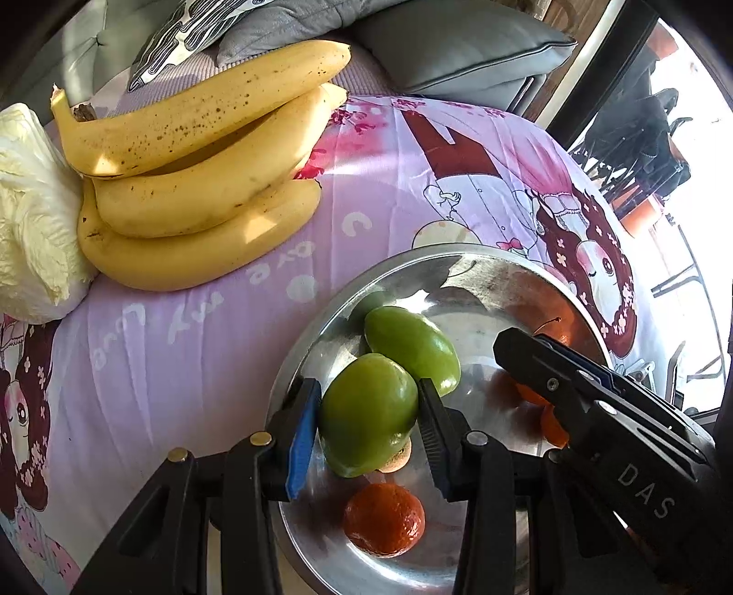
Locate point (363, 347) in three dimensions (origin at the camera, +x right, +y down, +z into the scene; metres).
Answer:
(-0.001, 0.018, 0.152)

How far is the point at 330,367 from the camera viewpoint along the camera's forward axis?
137mm

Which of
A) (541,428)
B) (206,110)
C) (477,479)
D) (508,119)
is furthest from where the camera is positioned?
(508,119)

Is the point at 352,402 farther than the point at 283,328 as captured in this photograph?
No

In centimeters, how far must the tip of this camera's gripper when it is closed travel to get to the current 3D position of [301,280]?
7.5

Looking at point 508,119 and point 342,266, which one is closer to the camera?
point 342,266

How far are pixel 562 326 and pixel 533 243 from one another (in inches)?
3.09

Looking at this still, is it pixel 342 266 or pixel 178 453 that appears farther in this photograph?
pixel 342 266

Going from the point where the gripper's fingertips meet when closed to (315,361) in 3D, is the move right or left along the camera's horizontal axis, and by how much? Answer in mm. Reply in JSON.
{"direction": "left", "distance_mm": 23}

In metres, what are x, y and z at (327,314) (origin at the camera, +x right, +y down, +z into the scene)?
(-0.017, 0.000, 0.129)

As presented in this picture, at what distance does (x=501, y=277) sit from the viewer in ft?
0.537

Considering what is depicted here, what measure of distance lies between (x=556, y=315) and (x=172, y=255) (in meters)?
0.251

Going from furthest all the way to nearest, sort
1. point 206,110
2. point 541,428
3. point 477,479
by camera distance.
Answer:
point 541,428
point 206,110
point 477,479

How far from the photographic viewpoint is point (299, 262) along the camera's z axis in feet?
0.555

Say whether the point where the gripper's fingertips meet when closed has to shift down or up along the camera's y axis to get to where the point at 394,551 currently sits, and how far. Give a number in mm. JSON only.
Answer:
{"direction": "down", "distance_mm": 74}

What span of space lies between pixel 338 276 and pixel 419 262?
0.051 m

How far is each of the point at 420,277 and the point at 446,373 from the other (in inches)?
2.13

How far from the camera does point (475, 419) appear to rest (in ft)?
0.506

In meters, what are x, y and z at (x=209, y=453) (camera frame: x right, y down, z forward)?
(-0.086, 0.076, 0.124)

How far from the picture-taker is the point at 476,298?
174 millimetres

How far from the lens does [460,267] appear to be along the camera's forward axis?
15.6cm

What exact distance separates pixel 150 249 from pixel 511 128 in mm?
409

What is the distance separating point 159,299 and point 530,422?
0.854 feet

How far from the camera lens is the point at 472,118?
10.44 inches

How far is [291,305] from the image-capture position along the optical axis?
6.24 inches

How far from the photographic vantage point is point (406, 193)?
0.662ft

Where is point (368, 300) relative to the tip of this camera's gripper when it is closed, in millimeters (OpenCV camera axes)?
(2, -42, 9)
